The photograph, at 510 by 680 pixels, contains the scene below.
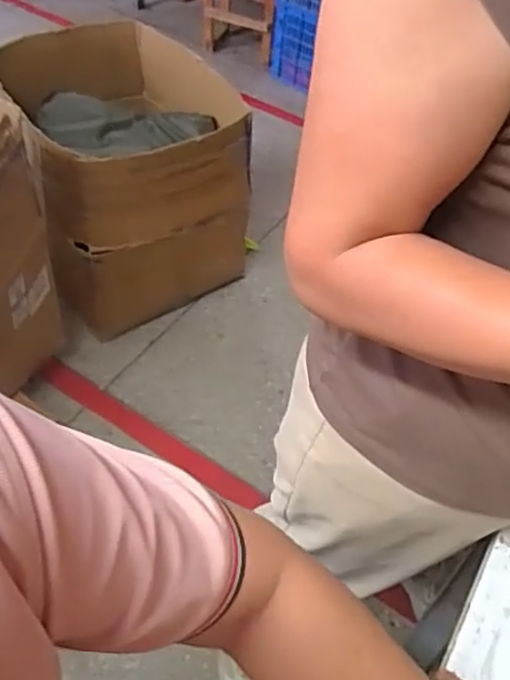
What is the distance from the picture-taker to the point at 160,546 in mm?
328

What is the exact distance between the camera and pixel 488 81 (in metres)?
0.336

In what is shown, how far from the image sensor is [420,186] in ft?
1.258

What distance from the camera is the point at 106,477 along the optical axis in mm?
311

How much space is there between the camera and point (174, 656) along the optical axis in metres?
1.199

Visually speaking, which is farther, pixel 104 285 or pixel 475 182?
pixel 104 285

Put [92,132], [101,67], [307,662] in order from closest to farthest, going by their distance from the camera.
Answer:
[307,662] → [92,132] → [101,67]

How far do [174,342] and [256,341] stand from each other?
20.7 cm

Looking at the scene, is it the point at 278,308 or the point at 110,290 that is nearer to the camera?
the point at 110,290

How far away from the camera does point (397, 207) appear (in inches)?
15.27

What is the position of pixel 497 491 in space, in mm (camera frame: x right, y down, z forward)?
(193, 120, 525)

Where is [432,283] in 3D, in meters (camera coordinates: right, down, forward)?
(0.104, -0.033, 0.385)

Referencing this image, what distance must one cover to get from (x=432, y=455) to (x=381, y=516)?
0.308ft

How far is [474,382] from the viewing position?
0.474 meters

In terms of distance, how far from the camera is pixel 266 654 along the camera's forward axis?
1.320ft

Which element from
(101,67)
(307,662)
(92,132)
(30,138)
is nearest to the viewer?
(307,662)

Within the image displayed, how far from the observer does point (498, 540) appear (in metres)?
0.612

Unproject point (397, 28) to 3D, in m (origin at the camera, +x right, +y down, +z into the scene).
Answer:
(0.073, -0.160, 0.329)

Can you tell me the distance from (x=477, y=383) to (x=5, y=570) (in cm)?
33.9

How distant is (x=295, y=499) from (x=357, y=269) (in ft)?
1.073

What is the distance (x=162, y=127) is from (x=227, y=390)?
2.124 feet

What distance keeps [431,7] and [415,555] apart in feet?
1.663

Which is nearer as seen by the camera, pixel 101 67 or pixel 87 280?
pixel 87 280
